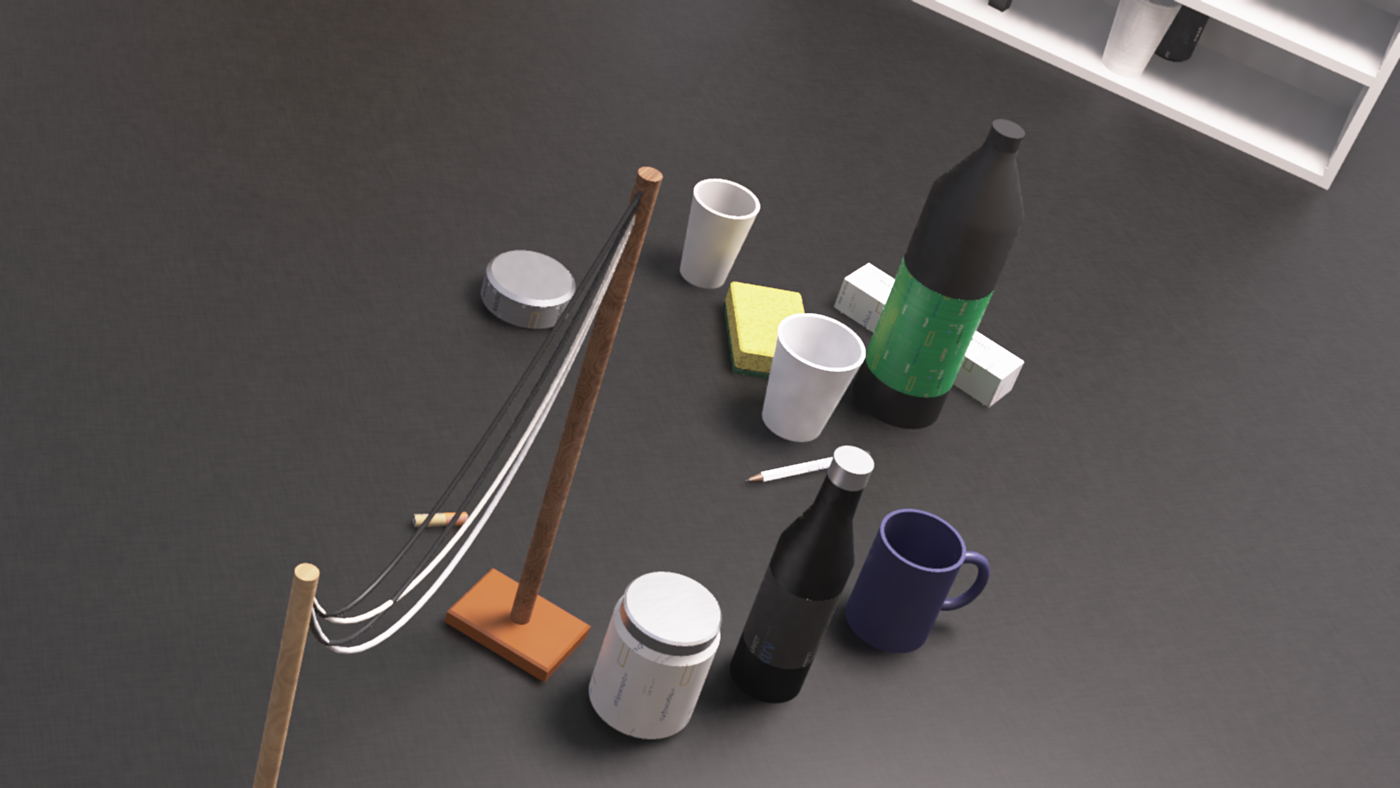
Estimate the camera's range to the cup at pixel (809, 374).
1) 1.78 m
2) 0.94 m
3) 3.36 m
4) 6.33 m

1) 1.78 m

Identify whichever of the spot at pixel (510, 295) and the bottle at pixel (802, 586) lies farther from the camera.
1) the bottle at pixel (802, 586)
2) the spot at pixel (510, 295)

2) the spot at pixel (510, 295)

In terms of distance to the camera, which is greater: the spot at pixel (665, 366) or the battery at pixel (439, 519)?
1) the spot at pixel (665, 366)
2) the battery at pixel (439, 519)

1) the spot at pixel (665, 366)

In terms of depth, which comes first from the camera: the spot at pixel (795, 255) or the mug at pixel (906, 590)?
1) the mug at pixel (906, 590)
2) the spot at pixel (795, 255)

1) the mug at pixel (906, 590)

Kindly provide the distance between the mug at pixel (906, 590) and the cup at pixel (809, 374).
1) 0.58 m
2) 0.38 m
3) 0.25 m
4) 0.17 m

3) 0.25 m

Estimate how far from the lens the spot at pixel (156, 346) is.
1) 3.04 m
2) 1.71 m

2) 1.71 m

